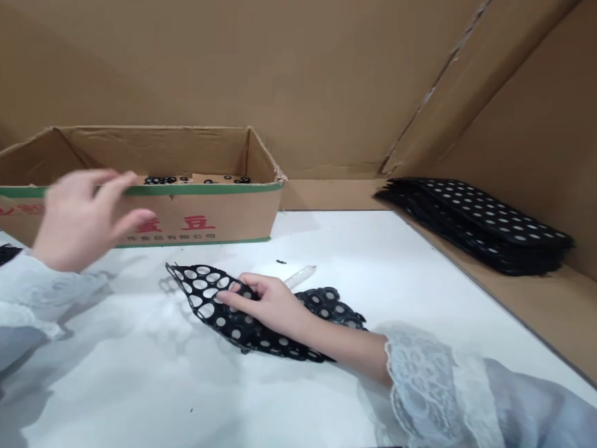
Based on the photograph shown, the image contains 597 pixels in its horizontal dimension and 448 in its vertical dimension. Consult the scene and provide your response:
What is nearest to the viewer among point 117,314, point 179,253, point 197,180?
point 117,314

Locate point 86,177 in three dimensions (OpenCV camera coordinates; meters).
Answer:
(-0.206, -0.062, 0.167)

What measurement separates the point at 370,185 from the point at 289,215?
0.292 m

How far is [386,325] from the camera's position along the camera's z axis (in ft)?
0.968

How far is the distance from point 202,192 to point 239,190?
4.6cm

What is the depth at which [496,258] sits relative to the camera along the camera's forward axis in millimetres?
424

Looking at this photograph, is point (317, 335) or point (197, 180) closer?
point (317, 335)

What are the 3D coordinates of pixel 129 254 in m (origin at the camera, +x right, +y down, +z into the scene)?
(-0.279, 0.070, 0.307)

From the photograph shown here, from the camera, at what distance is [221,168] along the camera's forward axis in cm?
55.0

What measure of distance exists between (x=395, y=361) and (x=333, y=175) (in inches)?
21.09

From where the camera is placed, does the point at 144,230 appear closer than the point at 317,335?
No

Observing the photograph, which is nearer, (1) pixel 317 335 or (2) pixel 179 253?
(1) pixel 317 335

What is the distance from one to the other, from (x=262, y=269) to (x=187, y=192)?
19.3 centimetres

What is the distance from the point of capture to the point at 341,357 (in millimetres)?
237

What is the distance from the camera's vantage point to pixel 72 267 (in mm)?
157

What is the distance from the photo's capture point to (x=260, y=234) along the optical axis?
38.5 cm

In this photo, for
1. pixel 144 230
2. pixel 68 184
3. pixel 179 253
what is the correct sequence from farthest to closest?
pixel 179 253
pixel 144 230
pixel 68 184

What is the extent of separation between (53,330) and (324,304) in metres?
0.297

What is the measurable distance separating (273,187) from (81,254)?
0.227 m

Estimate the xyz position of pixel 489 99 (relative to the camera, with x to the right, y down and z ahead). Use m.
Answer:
(0.382, -0.348, 0.567)

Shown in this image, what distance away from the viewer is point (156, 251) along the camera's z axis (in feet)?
1.072

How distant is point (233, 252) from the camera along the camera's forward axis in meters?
0.358

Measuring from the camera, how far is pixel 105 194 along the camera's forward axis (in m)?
0.169
